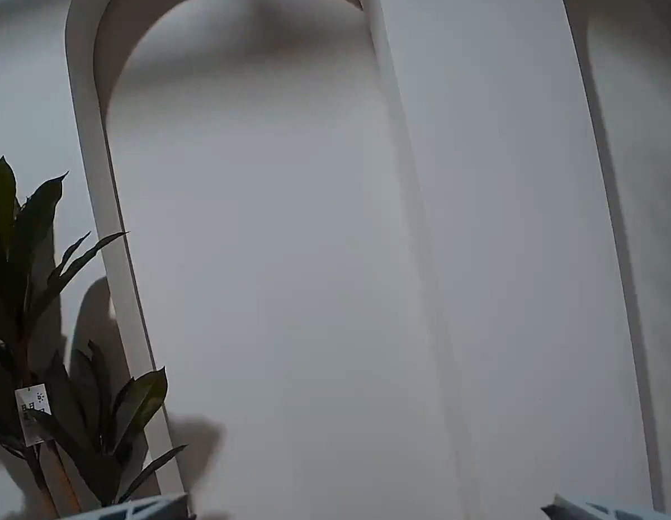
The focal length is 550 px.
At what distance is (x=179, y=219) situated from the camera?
1560 millimetres

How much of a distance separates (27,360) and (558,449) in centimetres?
134.1

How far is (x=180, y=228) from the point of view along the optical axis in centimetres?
155.8

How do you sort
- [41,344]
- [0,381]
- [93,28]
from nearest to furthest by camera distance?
[0,381] < [41,344] < [93,28]

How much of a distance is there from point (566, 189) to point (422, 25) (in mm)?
564

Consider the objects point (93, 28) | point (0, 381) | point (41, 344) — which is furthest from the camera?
point (93, 28)

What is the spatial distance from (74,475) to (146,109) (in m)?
0.996

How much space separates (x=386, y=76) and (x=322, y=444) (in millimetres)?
1044

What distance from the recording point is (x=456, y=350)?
4.493 ft

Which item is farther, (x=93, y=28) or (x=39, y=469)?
(x=93, y=28)

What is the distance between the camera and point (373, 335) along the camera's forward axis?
1541mm

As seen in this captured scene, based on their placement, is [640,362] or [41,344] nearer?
[41,344]

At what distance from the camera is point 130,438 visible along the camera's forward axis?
1.273 meters

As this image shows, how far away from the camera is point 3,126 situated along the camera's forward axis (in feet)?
4.489

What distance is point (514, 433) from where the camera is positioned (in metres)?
1.354

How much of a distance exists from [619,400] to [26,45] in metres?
1.809

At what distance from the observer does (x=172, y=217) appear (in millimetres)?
1561

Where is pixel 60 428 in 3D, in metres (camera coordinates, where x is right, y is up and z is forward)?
(-0.619, -0.362, 1.167)

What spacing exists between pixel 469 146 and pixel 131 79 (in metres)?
0.958

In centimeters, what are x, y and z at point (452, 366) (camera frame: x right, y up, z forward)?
(30.4, -27.0, 138.8)

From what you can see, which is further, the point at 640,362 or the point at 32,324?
the point at 640,362

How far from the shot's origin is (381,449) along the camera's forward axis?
1.518 meters

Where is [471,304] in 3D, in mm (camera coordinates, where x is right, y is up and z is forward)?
(346, -105, 1380)
